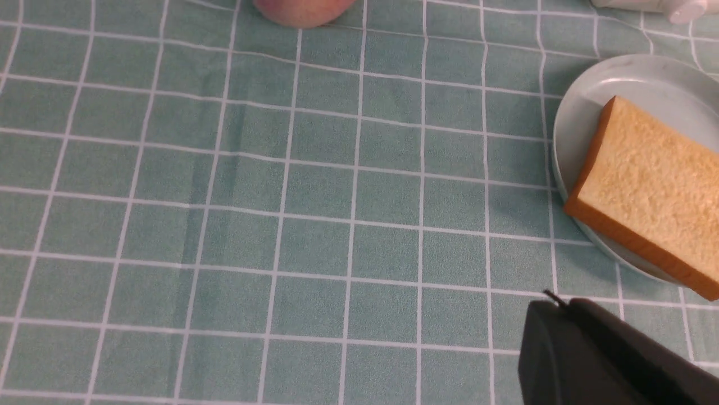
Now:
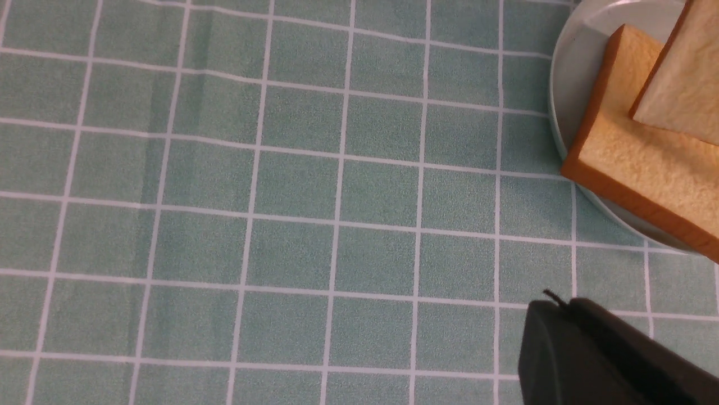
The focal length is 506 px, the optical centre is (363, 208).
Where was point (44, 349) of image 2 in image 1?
[94, 391]
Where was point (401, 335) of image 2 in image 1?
[407, 379]
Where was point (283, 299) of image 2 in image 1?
[303, 346]
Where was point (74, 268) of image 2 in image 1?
[123, 320]
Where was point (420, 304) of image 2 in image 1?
[423, 350]
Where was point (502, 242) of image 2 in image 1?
[493, 295]
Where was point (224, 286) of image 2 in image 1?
[252, 334]
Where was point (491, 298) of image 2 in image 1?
[485, 345]
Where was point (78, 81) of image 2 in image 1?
[132, 162]
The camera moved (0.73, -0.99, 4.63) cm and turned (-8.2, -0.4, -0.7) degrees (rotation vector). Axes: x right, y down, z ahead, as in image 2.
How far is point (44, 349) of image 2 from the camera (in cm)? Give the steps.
Match in image 1: (94, 391)
Lens distortion: small
Without the rotation = (94, 391) rotated by (8.2, 0.4, 0.7) degrees = (107, 309)
Shift in x = 107 - 44 = 63 px
Pixels from centre = 107 - 363 = -256 px
Depth = (focal length * move right - pixels from centre * move ahead) / shift = (506 * 0.73 - (-256) * 4.63) / 63 = (369.38 - (-1185.28)) / 63 = 1554.66 / 63 = 24.7 cm
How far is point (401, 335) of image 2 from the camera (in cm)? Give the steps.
Match in image 1: (407, 379)
Lens distortion: small
Without the rotation = (407, 379) rotated by (8.2, 0.4, 0.7) degrees = (407, 302)
Shift in y = 302 - 335 = -33 px
Pixels from centre = 302 - 208 = 94 px
Depth = (focal length * move down - pixels from centre * move ahead) / shift = (506 * (-0.99) - 94 * 4.63) / (-33) = (-500.94 - 435.22) / (-33) = -936.16 / (-33) = 28.4 cm
